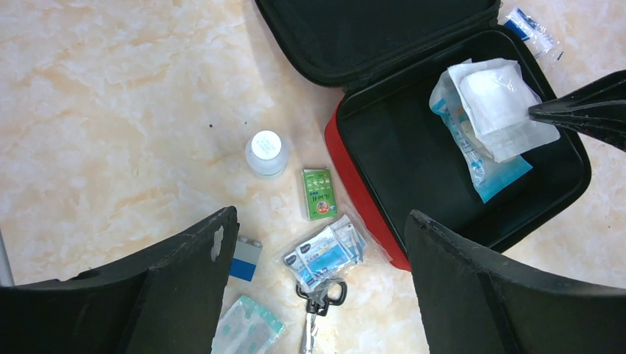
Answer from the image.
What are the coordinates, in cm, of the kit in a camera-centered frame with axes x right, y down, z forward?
6.3, -13.9, 34.4
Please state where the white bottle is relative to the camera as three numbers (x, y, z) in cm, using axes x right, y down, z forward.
-5.0, -2.6, 30.5
